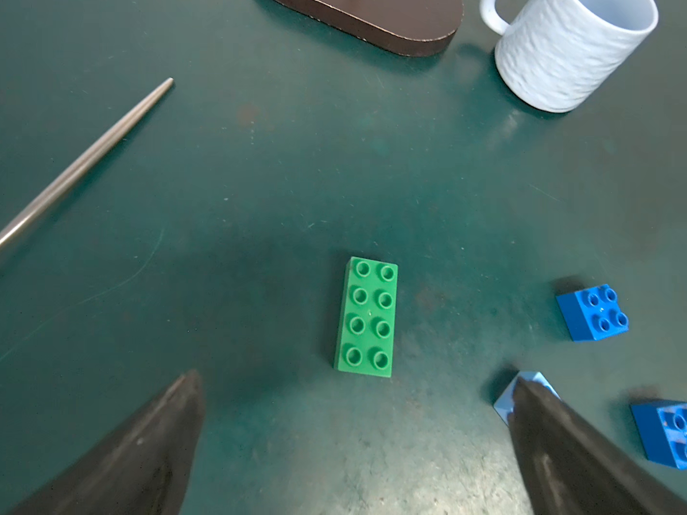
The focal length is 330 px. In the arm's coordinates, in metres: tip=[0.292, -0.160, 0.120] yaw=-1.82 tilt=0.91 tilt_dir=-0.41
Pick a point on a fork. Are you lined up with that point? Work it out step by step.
Fork: pixel (24, 221)
Going straight down, the gripper lands at: (320, 387)
Error right in the picture: about -0.179 m
Error up in the picture: about 0.084 m
Picture right, in the arm's axes = (cos(yaw), sin(yaw)) = (cos(-1.82), sin(-1.82)) = (-0.247, -0.969)
Picture up, in the arm's axes = (-sin(yaw), cos(yaw)) = (0.969, -0.247)
Move = error right * picture right + error up * picture up = -0.179 * (-0.247, -0.969) + 0.084 * (0.969, -0.247) = (0.126, 0.153) m
Goal = tip + move = (0.292, -0.160) + (0.126, 0.153) = (0.418, -0.007) m
Distance to move = sqrt(0.126^2 + 0.153^2) = 0.198 m
Lined up (within 0.02 m)? 0.198 >= 0.02, so no
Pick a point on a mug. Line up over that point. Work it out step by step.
Mug: pixel (571, 35)
Going straight down, the gripper lands at: (320, 387)
Error right in the picture: about 0.183 m
Error up in the picture: about 0.237 m
Picture right, in the arm's axes = (cos(yaw), sin(yaw)) = (cos(-1.82), sin(-1.82)) = (-0.247, -0.969)
Picture up, in the arm's axes = (-sin(yaw), cos(yaw)) = (0.969, -0.247)
Move = error right * picture right + error up * picture up = 0.183 * (-0.247, -0.969) + 0.237 * (0.969, -0.247) = (0.184, -0.236) m
Goal = tip + move = (0.292, -0.160) + (0.184, -0.236) = (0.476, -0.396) m
Distance to move = sqrt(0.184^2 + (-0.236)^2) = 0.299 m
Already lined up (within 0.02 m)? 0.299 >= 0.02, so no
